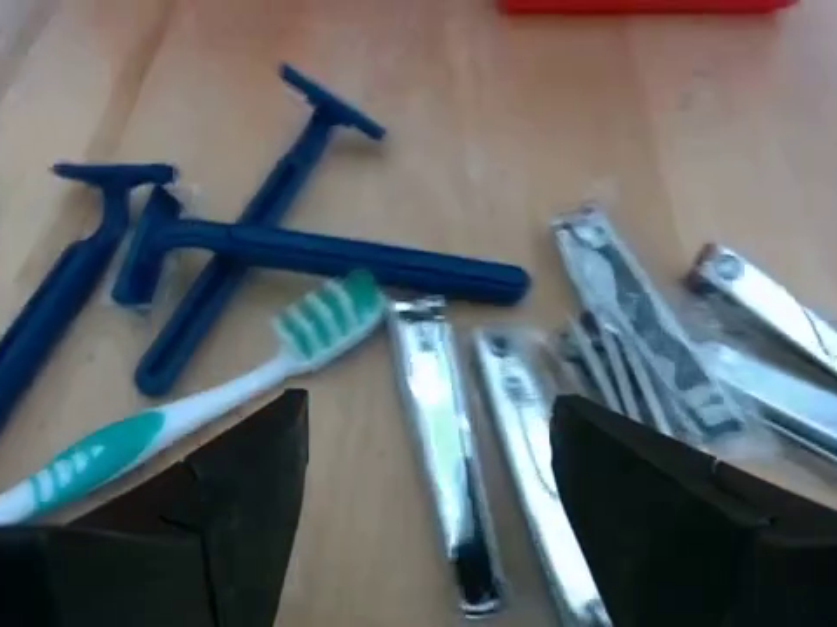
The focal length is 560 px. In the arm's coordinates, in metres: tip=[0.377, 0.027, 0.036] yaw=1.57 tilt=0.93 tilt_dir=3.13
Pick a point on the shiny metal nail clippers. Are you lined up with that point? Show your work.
Shiny metal nail clippers: at (447, 457)
Where the gripper would land if lowered vertically: (410, 471)
Error right in the picture ~ 0.008 m
Error up in the picture ~ 0.001 m
Picture right, in the arm's axes = (cos(yaw), sin(yaw)) = (cos(1.57), sin(1.57)) = (0.001, 1.000)
Picture up, in the arm's axes = (-sin(yaw), cos(yaw)) = (-1.000, 0.001)
Move = error right * picture right + error up * picture up = 0.008 * (0.001, 1.000) + 0.001 * (-1.000, 0.001) = (-0.001, 0.008) m
New position = tip + move = (0.377, 0.027) + (-0.001, 0.008) = (0.376, 0.035) m
Length of the move = sqrt((-0.001)**2 + 0.008**2) = 0.008 m
Lined up (within 0.02 m)? 0.008 < 0.02, so yes
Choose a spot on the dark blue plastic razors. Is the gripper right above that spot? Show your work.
Dark blue plastic razors: at (246, 235)
Where the gripper would land if lowered vertically: (410, 471)
Error right in the picture ~ -0.044 m
Error up in the picture ~ 0.058 m
Picture right, in the arm's axes = (cos(yaw), sin(yaw)) = (cos(1.57), sin(1.57)) = (0.001, 1.000)
Picture up, in the arm's axes = (-sin(yaw), cos(yaw)) = (-1.000, 0.001)
Move = error right * picture right + error up * picture up = -0.044 * (0.001, 1.000) + 0.058 * (-1.000, 0.001) = (-0.058, -0.044) m
New position = tip + move = (0.377, 0.027) + (-0.058, -0.044) = (0.319, -0.017) m
Length of the move = sqrt((-0.058)**2 + (-0.044)**2) = 0.073 m
Lined up (within 0.02 m)? 0.073 >= 0.02, so no
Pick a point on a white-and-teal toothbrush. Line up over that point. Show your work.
White-and-teal toothbrush: at (187, 404)
Where the gripper would land if lowered vertically: (410, 471)
Error right in the picture ~ -0.056 m
Error up in the picture ~ 0.014 m
Picture right, in the arm's axes = (cos(yaw), sin(yaw)) = (cos(1.57), sin(1.57)) = (0.001, 1.000)
Picture up, in the arm's axes = (-sin(yaw), cos(yaw)) = (-1.000, 0.001)
Move = error right * picture right + error up * picture up = -0.056 * (0.001, 1.000) + 0.014 * (-1.000, 0.001) = (-0.014, -0.056) m
New position = tip + move = (0.377, 0.027) + (-0.014, -0.056) = (0.363, -0.029) m
Length of the move = sqrt((-0.014)**2 + (-0.056)**2) = 0.058 m
Lined up to begin with (within 0.02 m)? 0.058 >= 0.02, so no
